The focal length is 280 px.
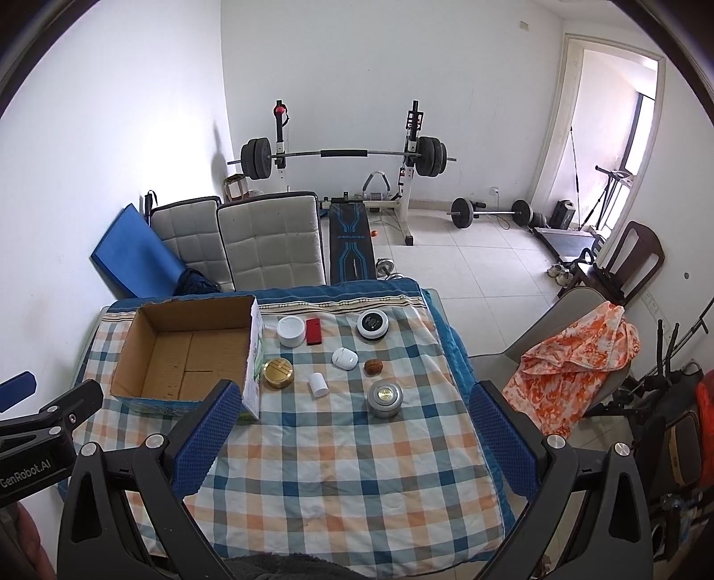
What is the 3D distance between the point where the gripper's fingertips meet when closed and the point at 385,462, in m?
0.419

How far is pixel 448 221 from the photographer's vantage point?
242.1cm

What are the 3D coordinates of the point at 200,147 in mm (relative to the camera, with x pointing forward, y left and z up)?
(1376, 1010, 1023)

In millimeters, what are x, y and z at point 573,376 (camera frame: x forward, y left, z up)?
(659, -711, -237)

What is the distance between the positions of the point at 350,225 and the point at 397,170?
730mm

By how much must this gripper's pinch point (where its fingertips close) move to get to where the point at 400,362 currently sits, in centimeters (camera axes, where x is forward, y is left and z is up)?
(47.4, -10.2, -9.6)

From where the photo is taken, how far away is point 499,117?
1795mm

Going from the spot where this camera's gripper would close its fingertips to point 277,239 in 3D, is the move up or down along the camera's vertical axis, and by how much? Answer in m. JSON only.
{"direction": "up", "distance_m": 0.285}

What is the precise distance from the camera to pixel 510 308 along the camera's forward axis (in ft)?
5.649

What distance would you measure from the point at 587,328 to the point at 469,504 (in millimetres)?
644

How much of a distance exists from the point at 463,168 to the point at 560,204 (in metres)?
1.359

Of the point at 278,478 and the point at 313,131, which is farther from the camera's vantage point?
the point at 313,131

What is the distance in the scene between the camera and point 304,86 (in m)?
1.578

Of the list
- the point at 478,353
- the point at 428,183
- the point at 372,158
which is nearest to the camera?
the point at 478,353

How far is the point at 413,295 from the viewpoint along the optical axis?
28.07 inches

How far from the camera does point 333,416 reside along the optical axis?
51.8 cm

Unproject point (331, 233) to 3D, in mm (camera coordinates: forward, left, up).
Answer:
(1952, 169, 511)

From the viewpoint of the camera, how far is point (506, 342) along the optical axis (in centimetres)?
152.8

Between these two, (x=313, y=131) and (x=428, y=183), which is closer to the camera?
(x=313, y=131)

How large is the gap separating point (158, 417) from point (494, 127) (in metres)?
2.890

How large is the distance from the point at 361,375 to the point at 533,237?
8.997 ft

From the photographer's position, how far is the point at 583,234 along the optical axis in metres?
2.481

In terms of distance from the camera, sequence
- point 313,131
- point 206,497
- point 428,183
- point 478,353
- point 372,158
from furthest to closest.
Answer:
point 428,183
point 372,158
point 313,131
point 478,353
point 206,497

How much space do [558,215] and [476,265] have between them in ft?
5.370

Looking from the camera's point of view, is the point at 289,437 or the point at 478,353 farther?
the point at 478,353

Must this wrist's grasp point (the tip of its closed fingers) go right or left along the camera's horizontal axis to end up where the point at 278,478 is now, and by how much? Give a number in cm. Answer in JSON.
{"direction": "left", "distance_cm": 14.2}

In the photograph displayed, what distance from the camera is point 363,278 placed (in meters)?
1.691
